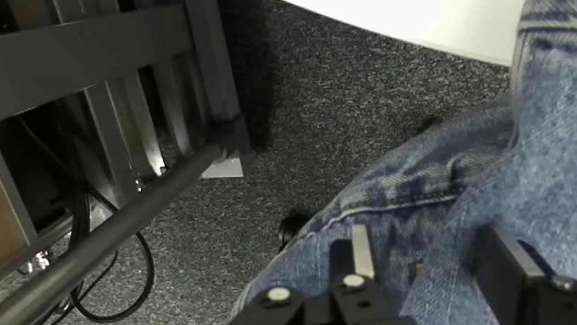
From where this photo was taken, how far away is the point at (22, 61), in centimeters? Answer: About 59 centimetres.
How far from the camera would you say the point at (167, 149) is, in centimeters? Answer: About 103 centimetres.
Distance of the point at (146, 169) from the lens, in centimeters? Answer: About 101 centimetres.
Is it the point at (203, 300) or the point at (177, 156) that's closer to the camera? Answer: The point at (177, 156).
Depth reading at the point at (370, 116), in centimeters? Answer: About 97 centimetres.
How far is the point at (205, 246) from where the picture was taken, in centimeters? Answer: About 123 centimetres.
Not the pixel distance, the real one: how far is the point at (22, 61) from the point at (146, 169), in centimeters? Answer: About 45 centimetres.
